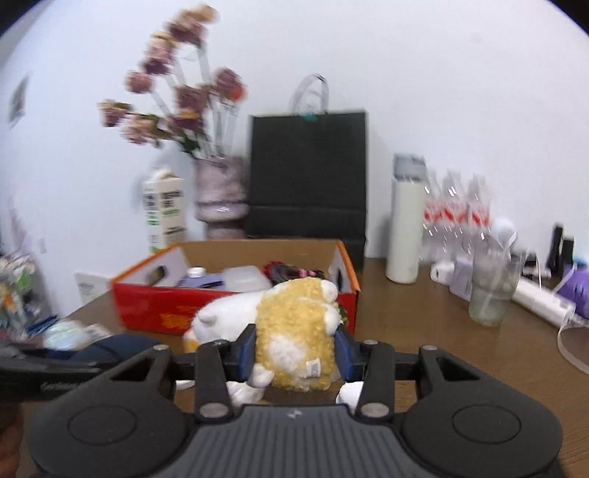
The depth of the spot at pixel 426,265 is 58.8cm.
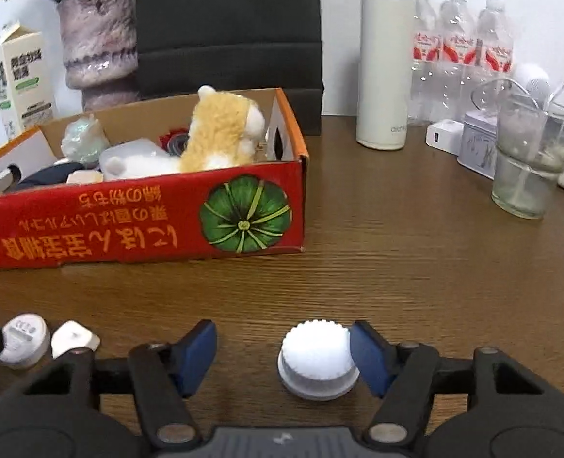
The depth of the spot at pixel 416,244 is 26.1cm.
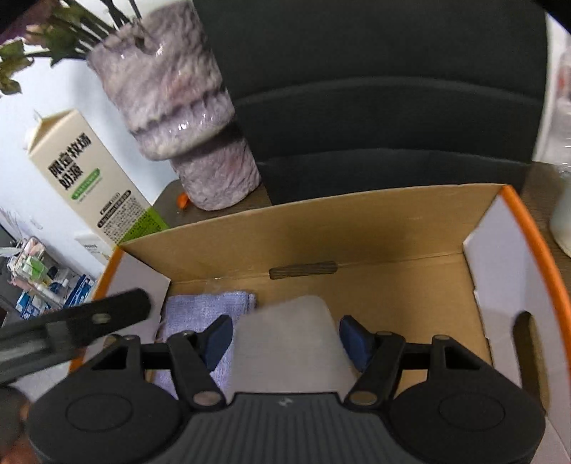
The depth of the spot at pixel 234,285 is 23.5cm.
